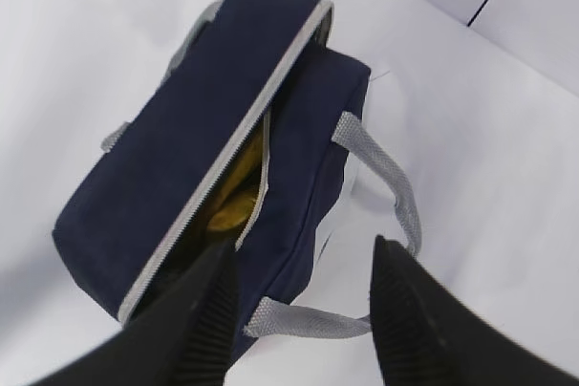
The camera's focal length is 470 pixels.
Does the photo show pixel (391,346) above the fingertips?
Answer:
No.
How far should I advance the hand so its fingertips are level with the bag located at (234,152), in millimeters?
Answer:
The approach depth from the fingertips to the bag located at (234,152) is about 138 mm.
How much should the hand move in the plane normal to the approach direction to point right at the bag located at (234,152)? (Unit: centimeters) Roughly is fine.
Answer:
The in-plane displacement from the gripper axis to the bag located at (234,152) amounts to 3 cm left and 2 cm down.
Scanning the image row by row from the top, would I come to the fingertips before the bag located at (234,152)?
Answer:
No.
